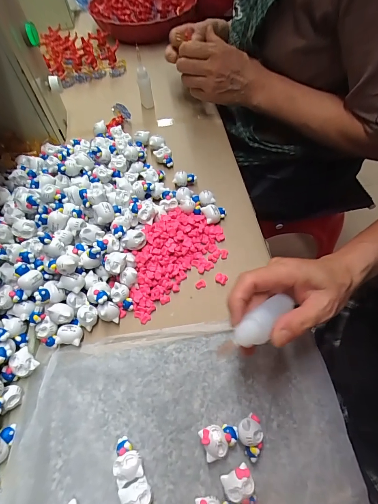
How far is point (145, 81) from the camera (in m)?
0.490
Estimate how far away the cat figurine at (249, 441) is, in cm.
26.4
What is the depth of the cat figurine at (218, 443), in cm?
26.7
